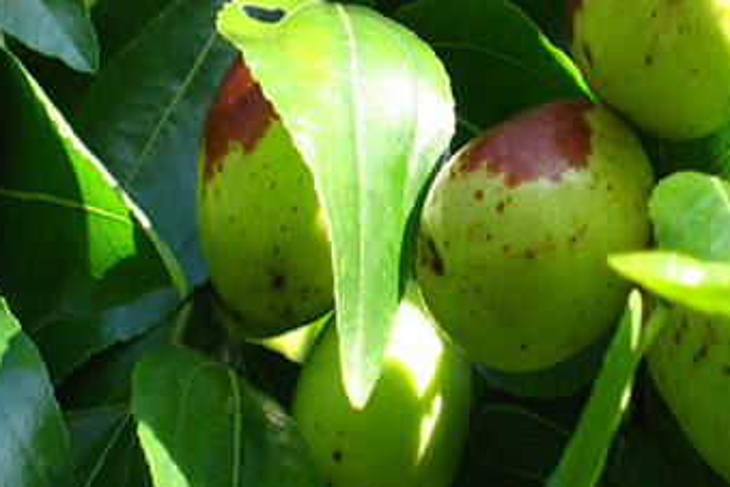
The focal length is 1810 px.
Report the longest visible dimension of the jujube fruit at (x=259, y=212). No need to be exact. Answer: 3 cm
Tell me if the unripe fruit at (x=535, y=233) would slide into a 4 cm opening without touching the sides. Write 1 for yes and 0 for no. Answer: 1
